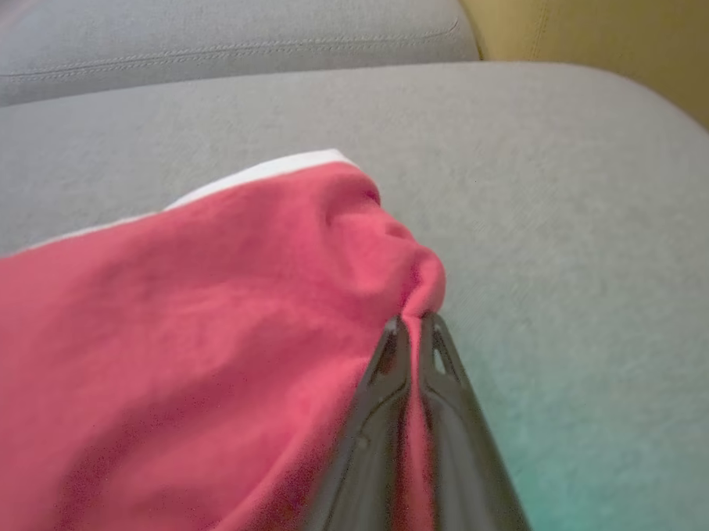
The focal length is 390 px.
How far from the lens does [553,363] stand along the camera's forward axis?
0.424 feet

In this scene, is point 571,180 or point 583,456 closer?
point 583,456

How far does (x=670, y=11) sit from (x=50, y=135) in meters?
0.52

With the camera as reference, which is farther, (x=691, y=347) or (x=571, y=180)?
(x=571, y=180)

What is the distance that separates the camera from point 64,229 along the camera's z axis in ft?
0.62

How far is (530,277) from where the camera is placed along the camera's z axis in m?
0.15

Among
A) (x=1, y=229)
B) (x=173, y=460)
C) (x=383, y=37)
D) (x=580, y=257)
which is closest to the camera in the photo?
(x=173, y=460)

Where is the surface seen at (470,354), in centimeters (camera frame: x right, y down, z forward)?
(4.2, 3.2, 13.4)

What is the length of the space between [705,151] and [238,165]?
283mm

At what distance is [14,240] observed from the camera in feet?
0.61

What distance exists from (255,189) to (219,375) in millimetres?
63

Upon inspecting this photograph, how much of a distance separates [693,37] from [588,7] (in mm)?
130

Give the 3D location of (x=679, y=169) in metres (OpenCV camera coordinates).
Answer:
(0.189, -0.058, 0.202)

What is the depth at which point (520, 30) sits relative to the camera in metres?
0.41

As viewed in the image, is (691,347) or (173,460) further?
(691,347)

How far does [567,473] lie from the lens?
0.351ft

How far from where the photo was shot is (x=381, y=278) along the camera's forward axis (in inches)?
4.61

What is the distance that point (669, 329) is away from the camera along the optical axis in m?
0.13

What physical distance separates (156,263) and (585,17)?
17.35 inches

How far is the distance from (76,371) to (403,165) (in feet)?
0.53

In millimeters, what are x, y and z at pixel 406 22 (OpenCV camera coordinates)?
(59, -268, 438)

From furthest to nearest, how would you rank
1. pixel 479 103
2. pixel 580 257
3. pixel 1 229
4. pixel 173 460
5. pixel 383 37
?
pixel 383 37, pixel 479 103, pixel 1 229, pixel 580 257, pixel 173 460

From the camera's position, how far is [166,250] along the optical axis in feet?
0.43
